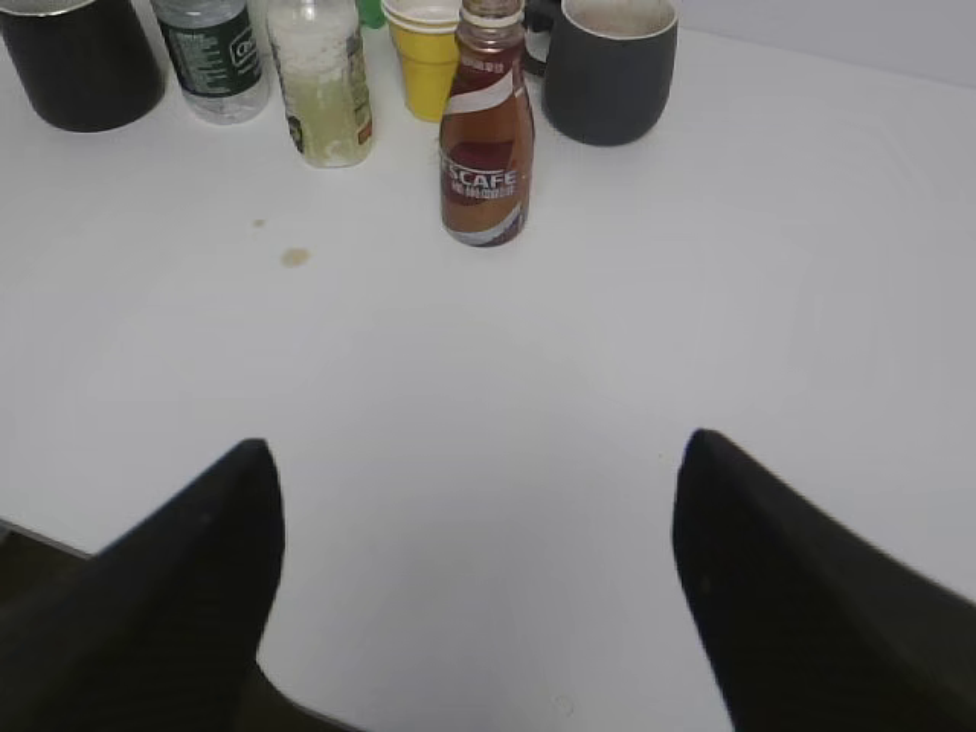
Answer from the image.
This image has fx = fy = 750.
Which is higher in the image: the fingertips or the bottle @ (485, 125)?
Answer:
the bottle @ (485, 125)
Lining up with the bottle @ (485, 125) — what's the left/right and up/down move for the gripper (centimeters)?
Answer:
right 0.7 centimeters; up 1.2 centimeters
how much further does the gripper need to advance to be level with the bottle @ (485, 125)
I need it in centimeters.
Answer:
about 30.8 centimeters
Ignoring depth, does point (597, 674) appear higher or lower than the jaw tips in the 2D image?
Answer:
lower
